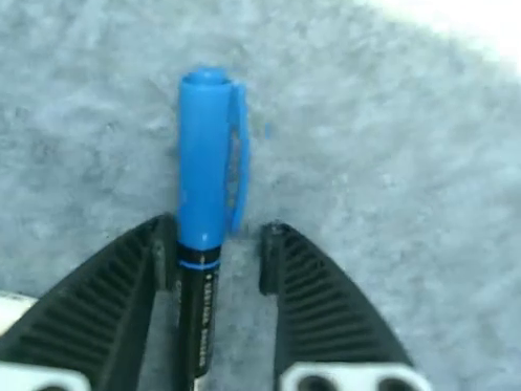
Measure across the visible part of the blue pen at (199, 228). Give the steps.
True size ≈ 1.5 cm
Edges: (178, 228), (236, 229)
Apparent size = √((236 - 178)² + (229 - 228)²) = 58 px
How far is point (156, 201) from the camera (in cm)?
11.7
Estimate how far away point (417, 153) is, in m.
0.111
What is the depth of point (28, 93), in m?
0.109
